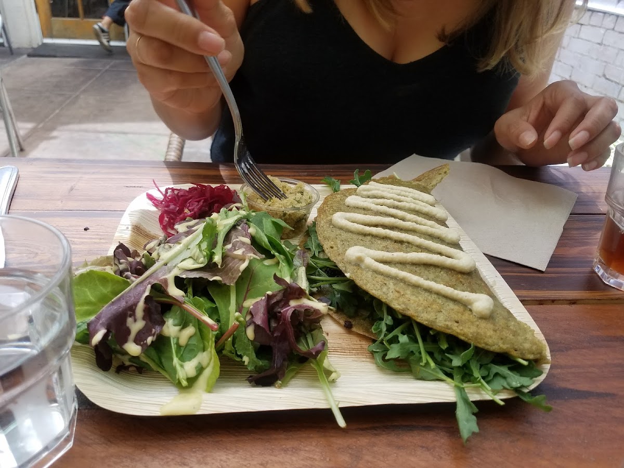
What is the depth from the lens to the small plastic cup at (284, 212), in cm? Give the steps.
Edges: (244, 196), (319, 196)
Actual size across the view ≈ 6.6 cm
Size in pixels = 319 − 244 = 75 px
Focal length ≈ 480 px
Depth = focal length × actual size / size in pixels = 480 × 6.6 / 75 = 42.2 cm
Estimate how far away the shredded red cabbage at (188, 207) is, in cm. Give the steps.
Edges: (161, 227), (235, 190)
Actual size across the view ≈ 7.2 cm
Size in pixels = √((235 − 161)² + (227 − 190)²) = 83 px
Depth = focal length × actual size / size in pixels = 480 × 7.2 / 83 = 41.6 cm
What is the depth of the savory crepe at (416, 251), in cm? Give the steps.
Edges: (432, 168), (536, 361)
Actual size across the view ≈ 15.3 cm
Size in pixels = √((536 − 432)² + (361 − 168)²) = 219 px
Depth = focal length × actual size / size in pixels = 480 × 15.3 / 219 = 33.5 cm
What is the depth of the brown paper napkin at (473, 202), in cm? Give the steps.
Edges: (374, 175), (562, 232)
Actual size across the view ≈ 19.2 cm
Size in pixels = √((562 − 374)² + (232 − 175)²) = 196 px
Depth = focal length × actual size / size in pixels = 480 × 19.2 / 196 = 47.0 cm
